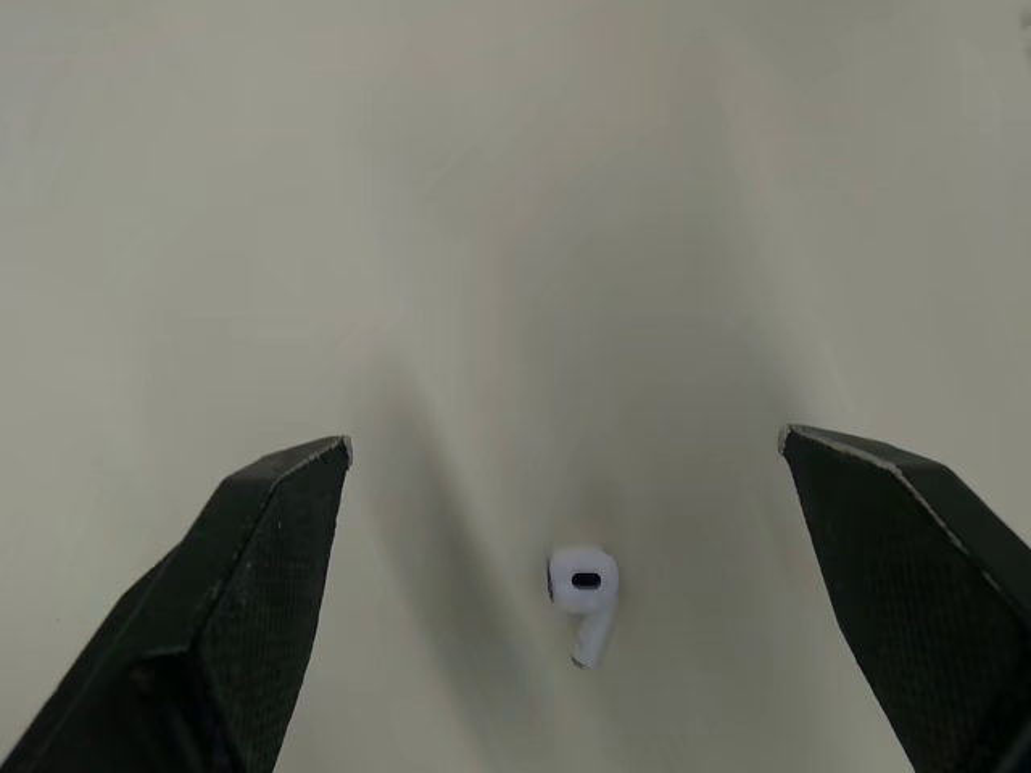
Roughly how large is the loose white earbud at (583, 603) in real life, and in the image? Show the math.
Real size ≈ 2.7 cm
Edges: (583, 545), (583, 669)
Size in the image = 669 − 545 = 124 px
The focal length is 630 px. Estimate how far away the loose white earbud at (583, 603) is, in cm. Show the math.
Distance from the camera = focal length × real size / size in the image = 630 × 2.7 / 124 = 13.7 cm
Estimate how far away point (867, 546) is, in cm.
7.8
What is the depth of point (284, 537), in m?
0.075
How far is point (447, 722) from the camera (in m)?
0.139
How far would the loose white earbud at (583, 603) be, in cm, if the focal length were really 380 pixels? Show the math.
Distance from the camera = focal length × real size / size in the image = 380 × 2.7 / 124 = 8.3 cm
